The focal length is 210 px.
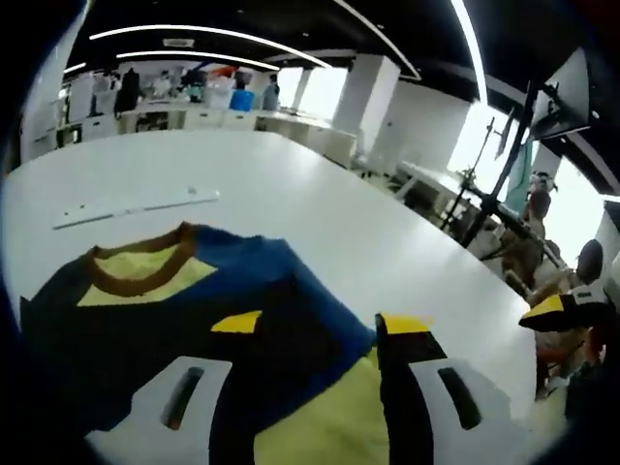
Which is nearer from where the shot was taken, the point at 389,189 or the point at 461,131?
the point at 389,189

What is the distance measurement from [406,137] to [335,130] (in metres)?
2.23

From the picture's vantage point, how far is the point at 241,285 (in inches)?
6.39

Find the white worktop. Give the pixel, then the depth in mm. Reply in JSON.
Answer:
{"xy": [320, 223], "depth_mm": 303}

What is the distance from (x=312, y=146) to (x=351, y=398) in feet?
9.57

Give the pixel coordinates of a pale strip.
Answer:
(136,206)

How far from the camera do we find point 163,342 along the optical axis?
0.09 metres

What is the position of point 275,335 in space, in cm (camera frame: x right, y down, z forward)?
(-3.2, 7.8, 13.4)

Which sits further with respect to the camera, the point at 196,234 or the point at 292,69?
the point at 292,69

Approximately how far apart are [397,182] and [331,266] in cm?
224.3

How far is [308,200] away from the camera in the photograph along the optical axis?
0.36 metres

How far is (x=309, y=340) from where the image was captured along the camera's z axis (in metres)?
0.14

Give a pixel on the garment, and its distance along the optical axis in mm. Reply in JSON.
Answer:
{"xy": [165, 310], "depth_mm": 115}

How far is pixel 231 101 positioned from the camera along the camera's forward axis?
5.984 feet

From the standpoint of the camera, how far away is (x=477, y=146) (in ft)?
10.14

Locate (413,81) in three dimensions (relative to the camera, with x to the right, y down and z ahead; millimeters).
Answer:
(2272, -3528, 3640)

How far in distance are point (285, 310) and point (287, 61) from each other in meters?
7.19

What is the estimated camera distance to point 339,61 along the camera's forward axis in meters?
4.01

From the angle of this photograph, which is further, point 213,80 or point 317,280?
point 213,80

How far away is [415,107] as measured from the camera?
12.450 ft
